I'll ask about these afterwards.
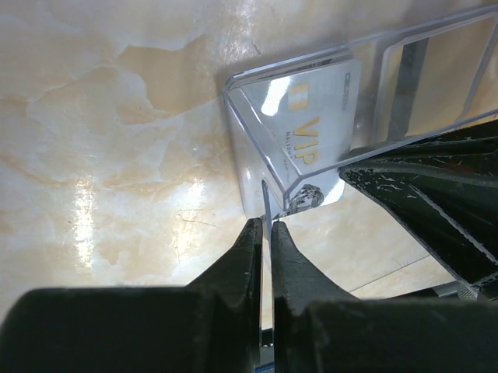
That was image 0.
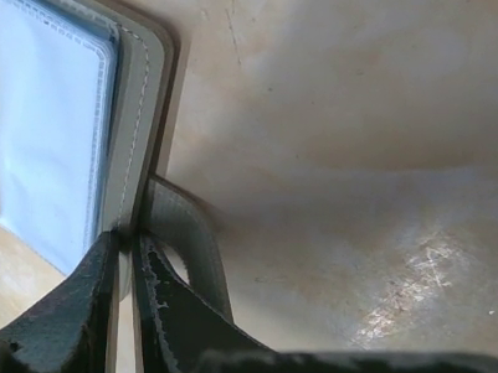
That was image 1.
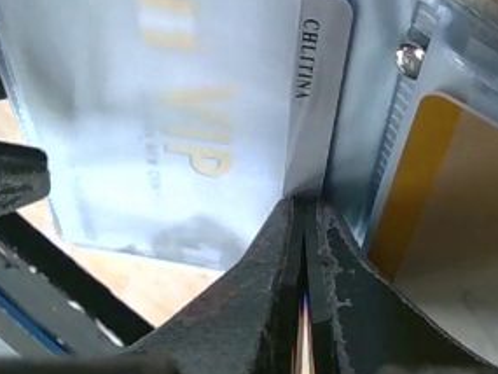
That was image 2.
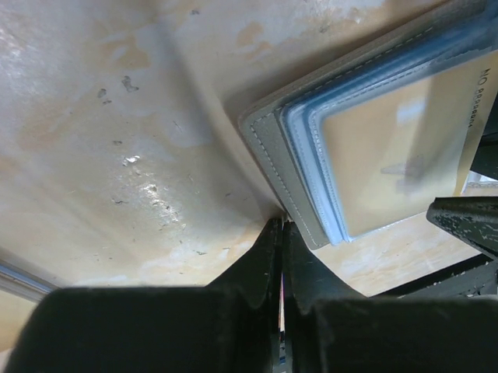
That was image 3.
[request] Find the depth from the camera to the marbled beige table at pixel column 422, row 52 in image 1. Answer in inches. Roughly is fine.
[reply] 3 inches.
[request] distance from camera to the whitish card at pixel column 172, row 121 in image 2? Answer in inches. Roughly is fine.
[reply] 5 inches.
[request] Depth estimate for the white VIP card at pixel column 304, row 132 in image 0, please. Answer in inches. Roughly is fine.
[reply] 6 inches.
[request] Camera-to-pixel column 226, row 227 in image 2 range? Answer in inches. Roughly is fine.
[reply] 6 inches.
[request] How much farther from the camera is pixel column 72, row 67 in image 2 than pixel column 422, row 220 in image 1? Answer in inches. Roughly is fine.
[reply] 1 inch.
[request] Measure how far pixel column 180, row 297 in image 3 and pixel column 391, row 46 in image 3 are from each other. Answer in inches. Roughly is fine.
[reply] 3 inches.
